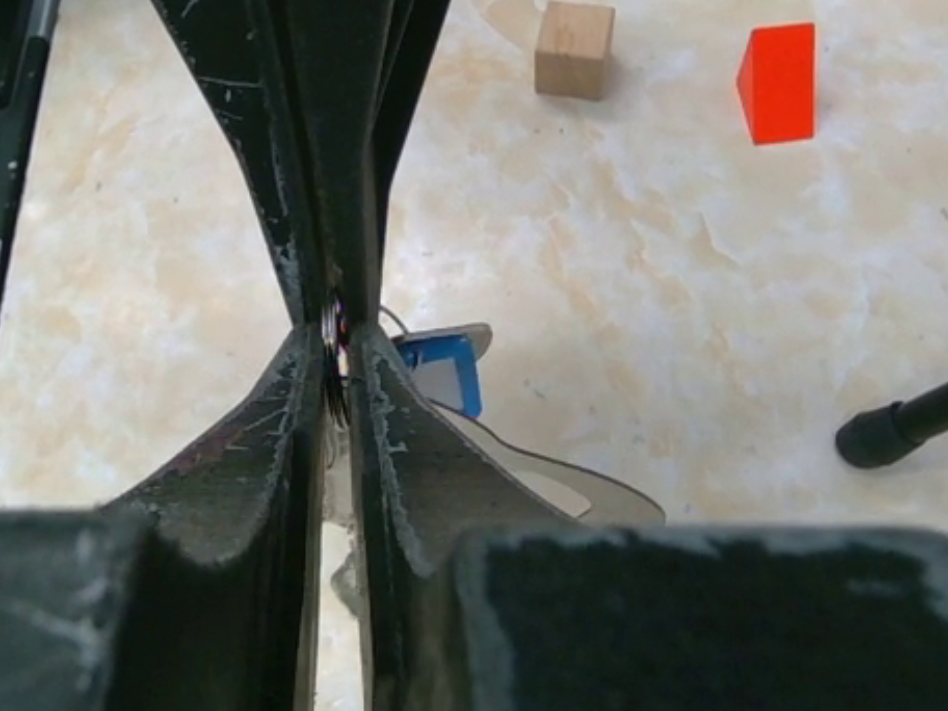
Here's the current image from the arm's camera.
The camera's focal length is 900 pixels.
How wide is the wooden cube located at (574,40) where the fingers would close on it? Round it. 0.03 metres
How wide is the red block where the fingers would close on it? Round it. 0.03 metres
Please tell me how long the red block is. Round it. 0.05 metres
